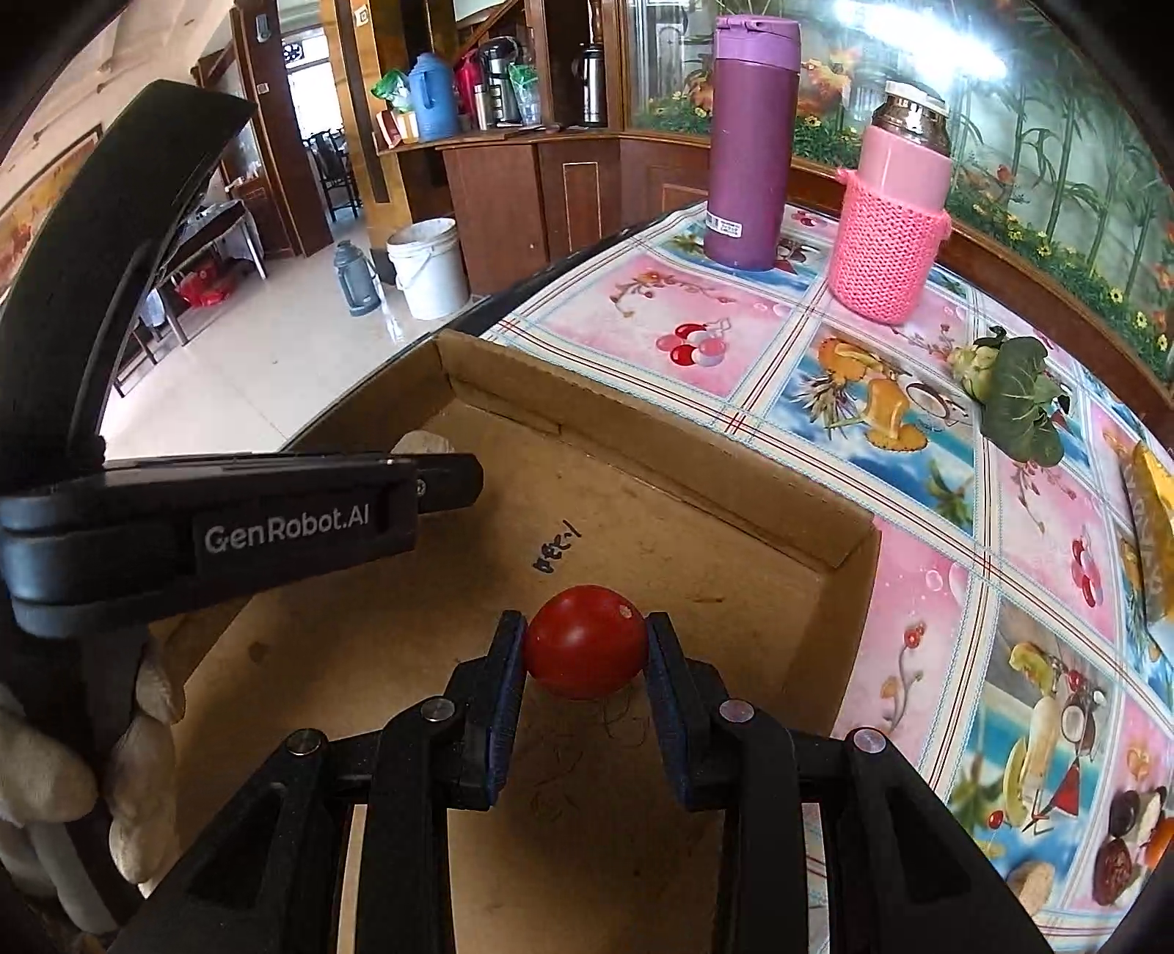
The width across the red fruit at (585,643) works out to 1.2 inches.
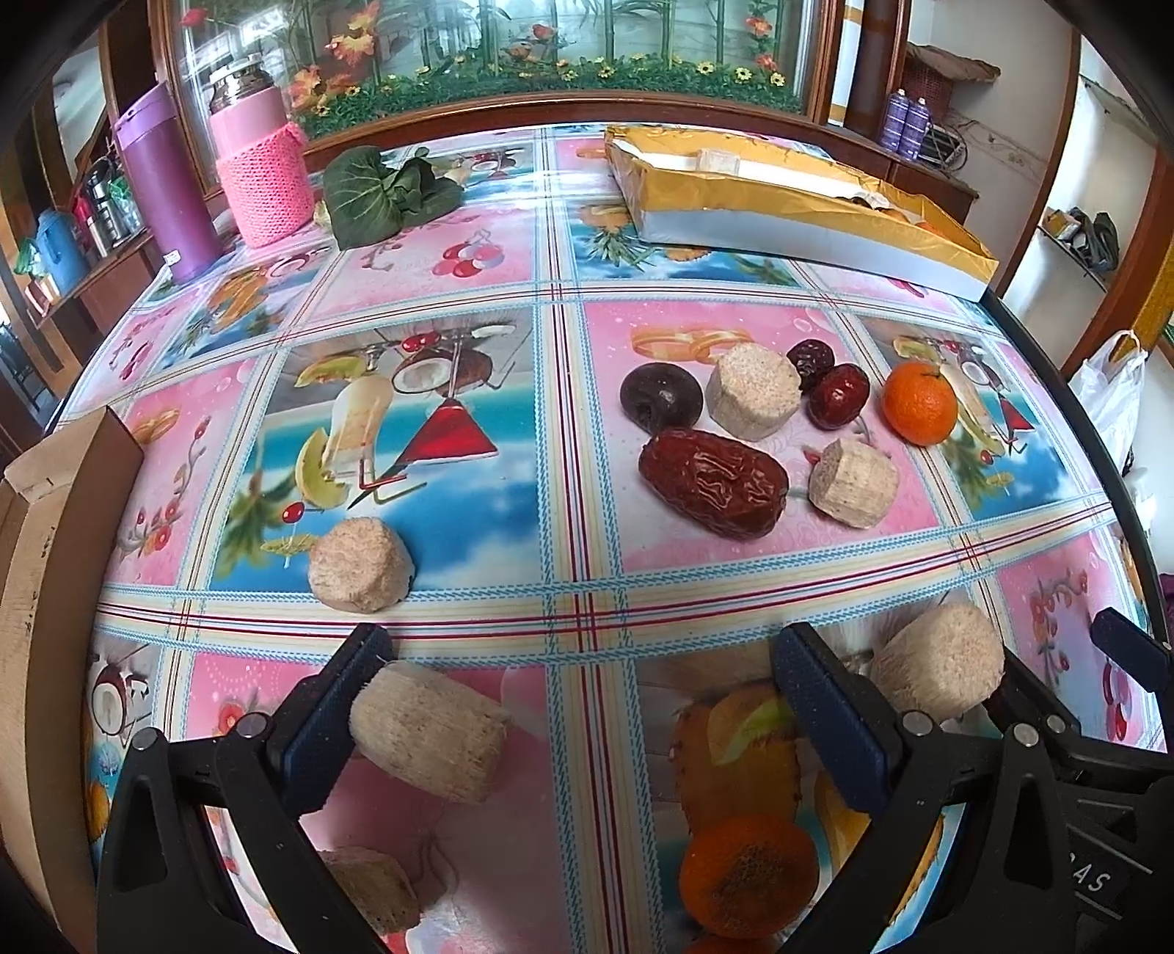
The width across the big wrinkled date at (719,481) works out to 1.0 inches.
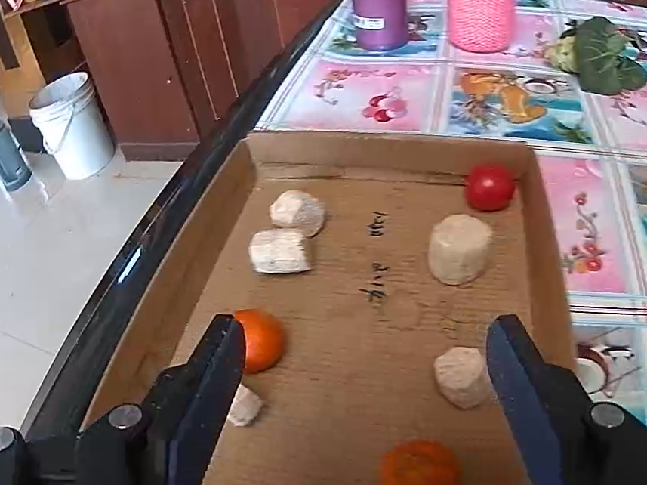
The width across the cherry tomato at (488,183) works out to 1.3 inches.
